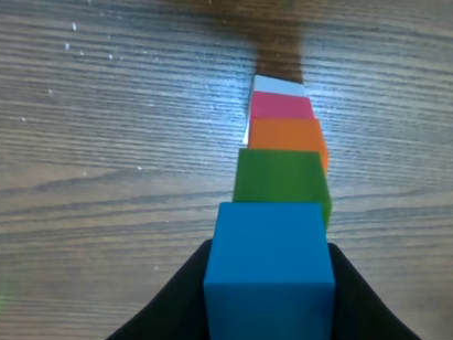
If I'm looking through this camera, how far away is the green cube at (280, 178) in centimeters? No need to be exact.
It's 10 cm away.
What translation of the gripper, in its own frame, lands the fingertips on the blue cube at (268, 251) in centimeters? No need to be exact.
Approximately 0 cm to the left, 2 cm up and 1 cm back.
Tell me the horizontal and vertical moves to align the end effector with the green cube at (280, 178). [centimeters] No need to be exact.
Just 0 cm to the right and 2 cm up.
